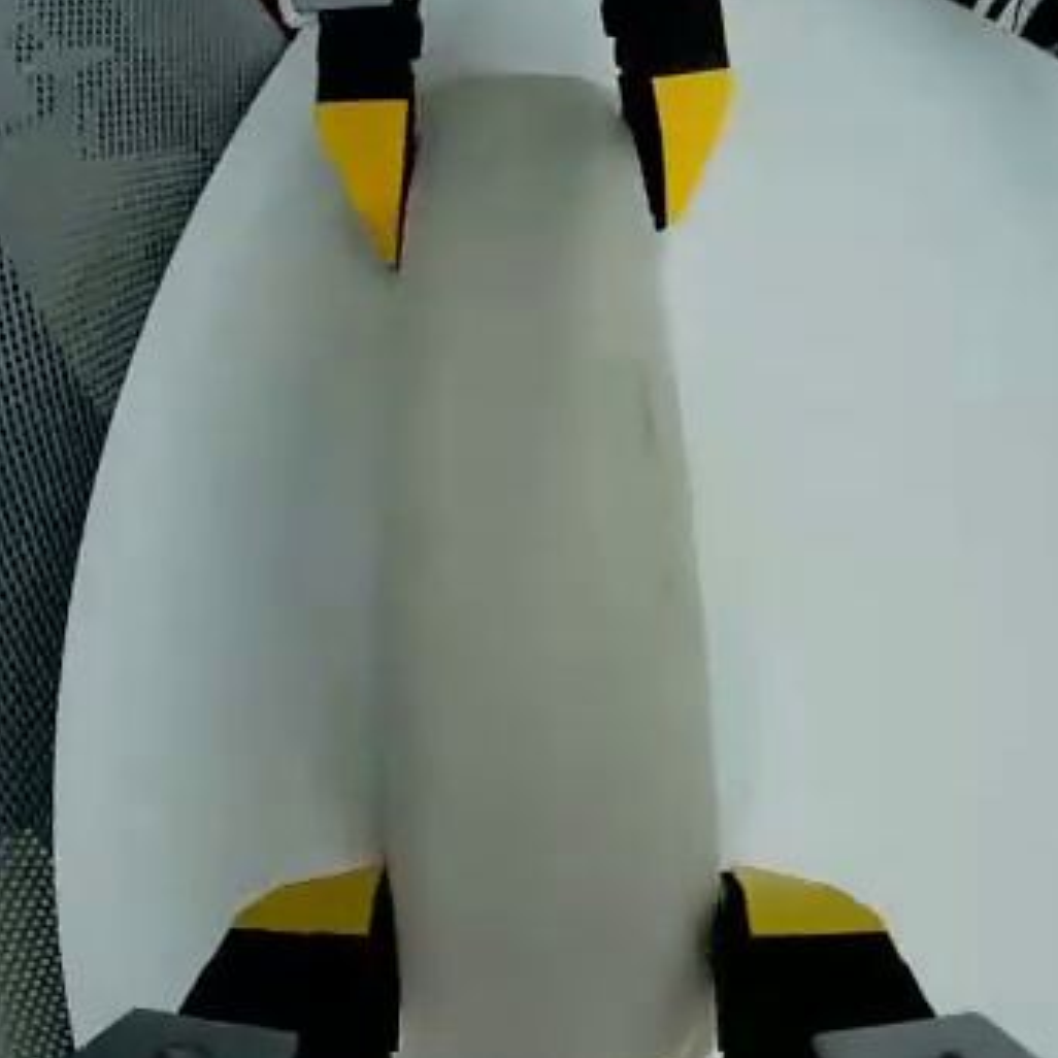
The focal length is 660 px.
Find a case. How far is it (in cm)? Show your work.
Pixel: (542, 580)
Opposite edges: (388, 592), (700, 592)
Span in the image = 700 - 388 = 312 px
Actual span ~ 5.4 cm
Distance from the camera = focal length * actual span / span in the image = 660 * 5.4 / 312 = 11.4 cm
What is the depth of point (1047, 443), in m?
0.159
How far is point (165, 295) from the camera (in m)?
0.153
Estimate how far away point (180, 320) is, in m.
0.151
